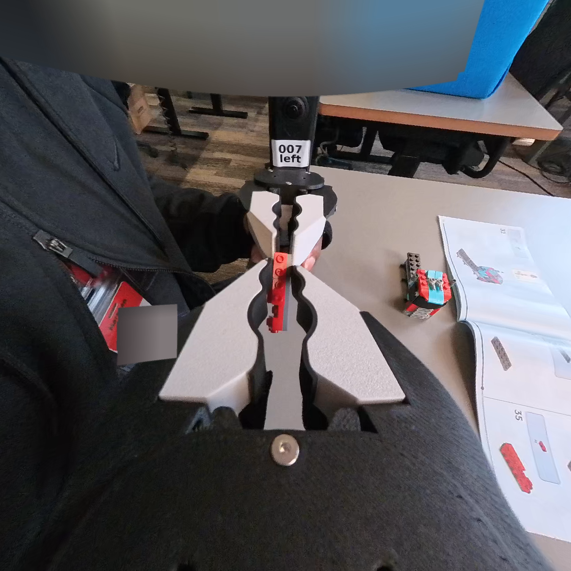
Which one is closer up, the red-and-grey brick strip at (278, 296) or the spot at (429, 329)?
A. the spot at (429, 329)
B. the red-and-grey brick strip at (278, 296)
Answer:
B. the red-and-grey brick strip at (278, 296)
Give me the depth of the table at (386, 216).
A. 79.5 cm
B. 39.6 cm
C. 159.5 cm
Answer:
B. 39.6 cm
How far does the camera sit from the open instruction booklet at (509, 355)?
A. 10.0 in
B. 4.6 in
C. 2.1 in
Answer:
A. 10.0 in
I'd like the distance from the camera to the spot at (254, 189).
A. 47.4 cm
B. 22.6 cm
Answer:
B. 22.6 cm
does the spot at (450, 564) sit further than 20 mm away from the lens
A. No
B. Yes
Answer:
B. Yes
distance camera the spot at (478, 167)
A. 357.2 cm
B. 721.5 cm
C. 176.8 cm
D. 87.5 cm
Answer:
C. 176.8 cm
